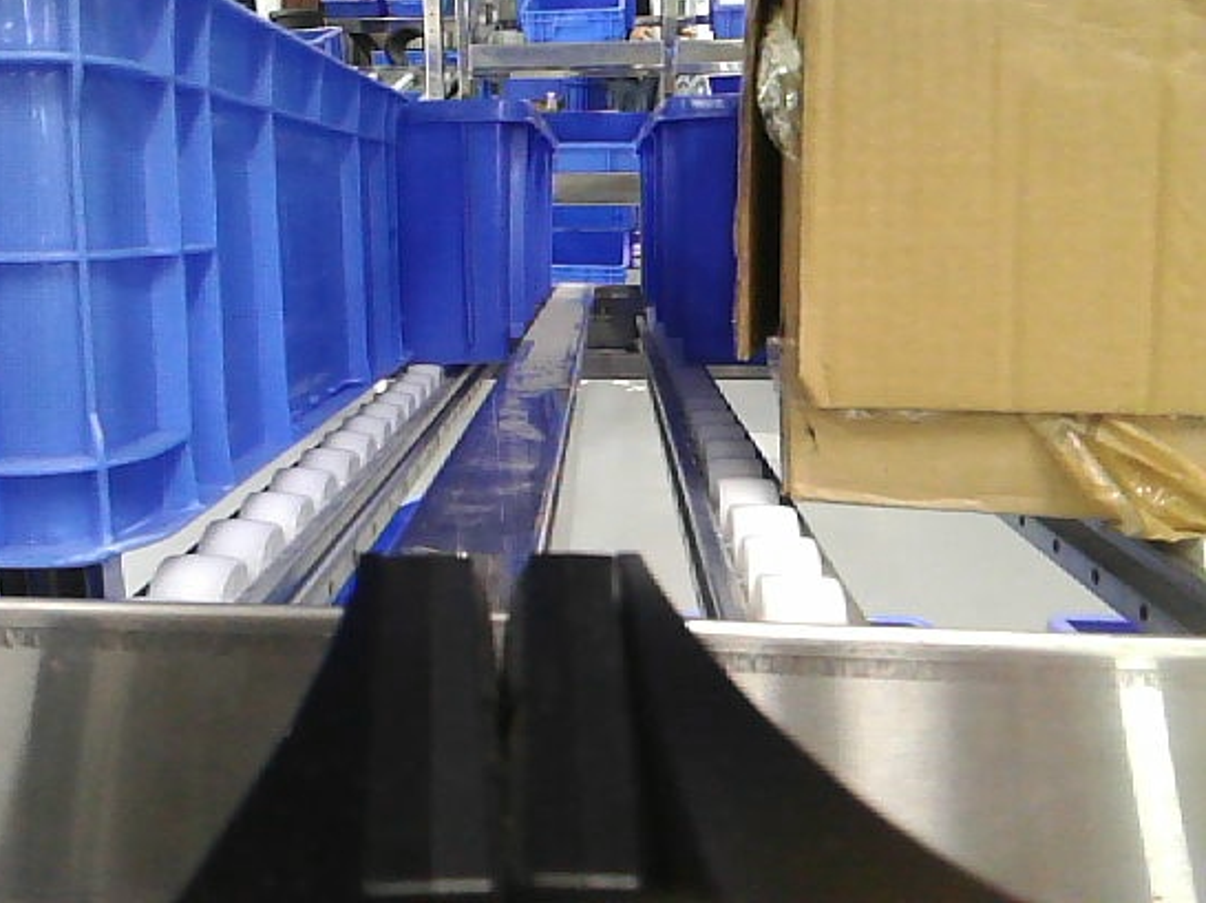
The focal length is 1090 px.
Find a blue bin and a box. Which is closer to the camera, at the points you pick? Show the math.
Blue bin: pixel (471, 157), depth ~ 68.5 cm
Box: pixel (968, 261), depth ~ 35.2 cm
Compare the depths: 35.2 < 68.5
Closer to the camera: box
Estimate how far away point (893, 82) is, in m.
0.35
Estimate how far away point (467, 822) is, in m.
0.07
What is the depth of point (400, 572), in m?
0.11
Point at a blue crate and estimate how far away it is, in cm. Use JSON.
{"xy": [93, 195], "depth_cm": 28.7}
